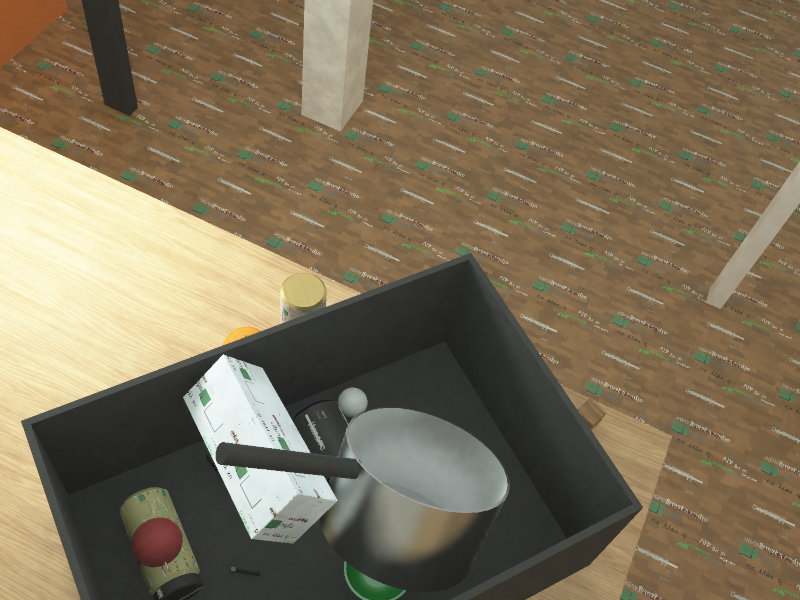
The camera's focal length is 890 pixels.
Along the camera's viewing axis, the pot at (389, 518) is 0.957 m out.
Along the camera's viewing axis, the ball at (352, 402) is 1.271 m out.
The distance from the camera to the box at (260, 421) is 1.013 m.
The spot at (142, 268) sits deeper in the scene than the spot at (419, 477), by 0.254 m.
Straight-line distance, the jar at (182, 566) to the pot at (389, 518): 0.306 m.
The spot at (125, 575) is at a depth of 1.144 m.
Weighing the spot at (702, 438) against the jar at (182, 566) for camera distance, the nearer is the jar at (182, 566).
